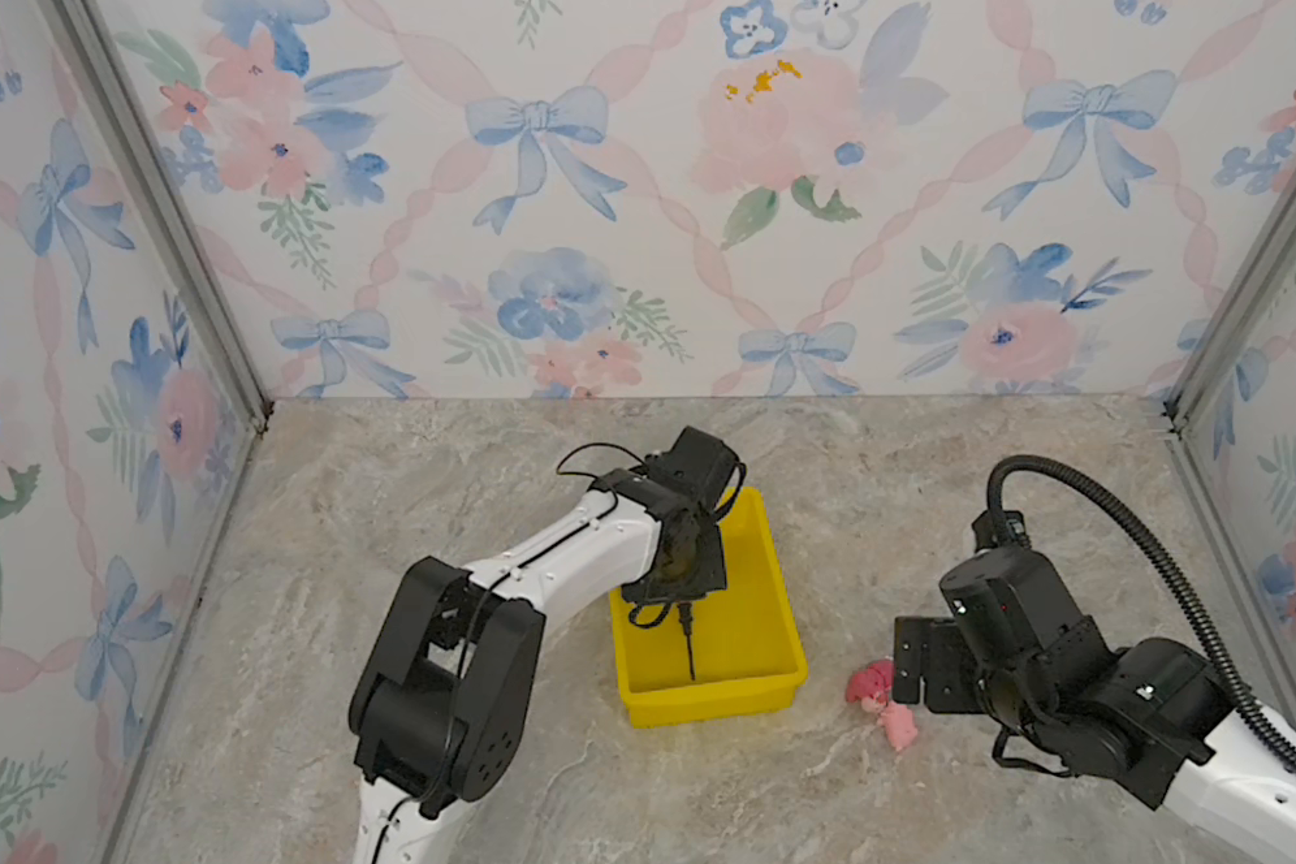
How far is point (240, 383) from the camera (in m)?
1.20
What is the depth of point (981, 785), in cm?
91.9
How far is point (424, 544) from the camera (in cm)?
109.4
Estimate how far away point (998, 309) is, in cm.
115.0
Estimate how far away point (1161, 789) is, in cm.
52.2
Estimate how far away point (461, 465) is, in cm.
116.6
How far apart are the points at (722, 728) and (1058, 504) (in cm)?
49.0
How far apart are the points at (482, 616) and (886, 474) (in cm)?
70.4
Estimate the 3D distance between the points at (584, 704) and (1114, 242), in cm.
76.9
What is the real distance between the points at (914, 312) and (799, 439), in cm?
20.1
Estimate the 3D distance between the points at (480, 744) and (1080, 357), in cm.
95.5
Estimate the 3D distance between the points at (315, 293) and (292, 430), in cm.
18.2
